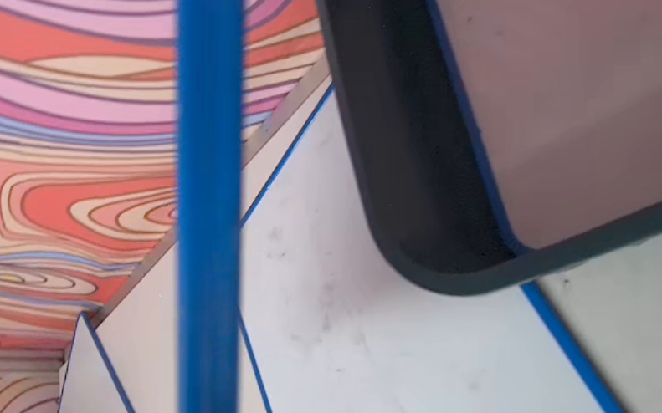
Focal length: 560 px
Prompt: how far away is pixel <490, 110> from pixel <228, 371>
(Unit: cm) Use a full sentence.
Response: A string stretched from pixel <228, 371> to pixel <490, 110> would measure 26.6 centimeters.

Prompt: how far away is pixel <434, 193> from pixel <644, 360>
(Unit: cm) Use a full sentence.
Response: A string stretched from pixel <644, 360> to pixel <434, 193> would measure 10.8 centimeters.

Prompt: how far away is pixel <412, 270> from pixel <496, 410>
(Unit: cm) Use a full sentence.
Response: A string stretched from pixel <496, 410> to pixel <412, 270> would measure 9.4 centimeters.

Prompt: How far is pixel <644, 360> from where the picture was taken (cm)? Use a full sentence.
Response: The range from the camera to pixel <644, 360> is 25.6 centimeters.

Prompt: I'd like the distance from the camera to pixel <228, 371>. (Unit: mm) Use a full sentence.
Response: The depth of pixel <228, 371> is 53 millimeters.

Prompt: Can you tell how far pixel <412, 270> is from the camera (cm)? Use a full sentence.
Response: In camera coordinates, pixel <412, 270> has a depth of 25.0 centimeters.

